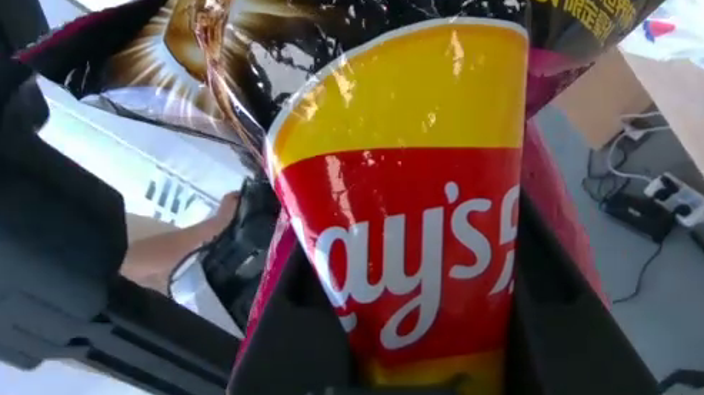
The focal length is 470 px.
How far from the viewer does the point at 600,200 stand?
61.67 inches

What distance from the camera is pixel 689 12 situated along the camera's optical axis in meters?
0.337

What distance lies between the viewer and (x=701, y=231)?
1.256 metres

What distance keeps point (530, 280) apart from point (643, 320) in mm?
1477

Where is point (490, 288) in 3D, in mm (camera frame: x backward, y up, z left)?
(-75, -15, -23)

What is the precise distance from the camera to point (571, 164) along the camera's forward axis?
1.758m

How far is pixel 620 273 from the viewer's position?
1.396 metres

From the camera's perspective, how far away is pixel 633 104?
158.1 cm

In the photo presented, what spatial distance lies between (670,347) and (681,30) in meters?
1.141

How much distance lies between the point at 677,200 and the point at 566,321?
1.559 m

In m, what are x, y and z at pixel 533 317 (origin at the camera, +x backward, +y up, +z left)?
(-0.076, -0.020, -0.030)

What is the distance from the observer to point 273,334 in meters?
0.078

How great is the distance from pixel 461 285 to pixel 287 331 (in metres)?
0.029

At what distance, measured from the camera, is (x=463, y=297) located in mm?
74

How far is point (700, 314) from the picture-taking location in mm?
1168

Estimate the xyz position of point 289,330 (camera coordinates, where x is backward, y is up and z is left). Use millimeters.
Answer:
(-78, -22, 10)

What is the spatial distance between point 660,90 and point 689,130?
3.46 inches
